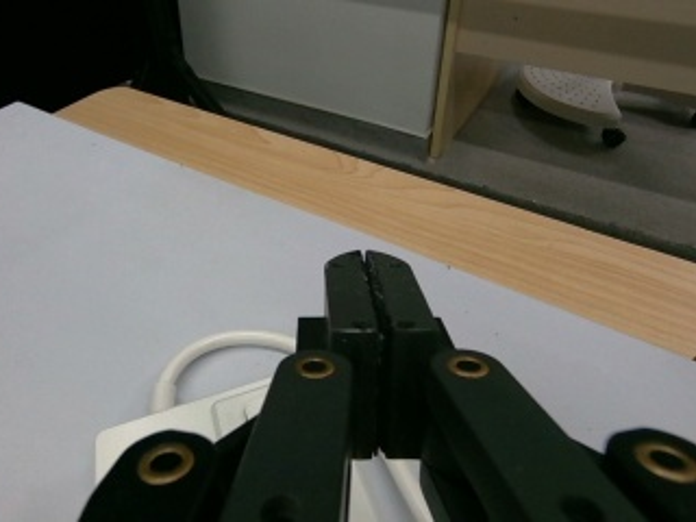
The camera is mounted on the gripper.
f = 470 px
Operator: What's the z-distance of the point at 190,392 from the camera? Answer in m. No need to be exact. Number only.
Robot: 0.20
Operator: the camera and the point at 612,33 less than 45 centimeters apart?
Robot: no
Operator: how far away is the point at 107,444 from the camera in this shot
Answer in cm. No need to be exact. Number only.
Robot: 16
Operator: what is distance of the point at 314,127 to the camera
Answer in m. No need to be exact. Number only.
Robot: 1.55
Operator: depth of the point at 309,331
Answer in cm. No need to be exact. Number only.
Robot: 9
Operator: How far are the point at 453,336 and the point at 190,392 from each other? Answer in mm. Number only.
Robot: 123
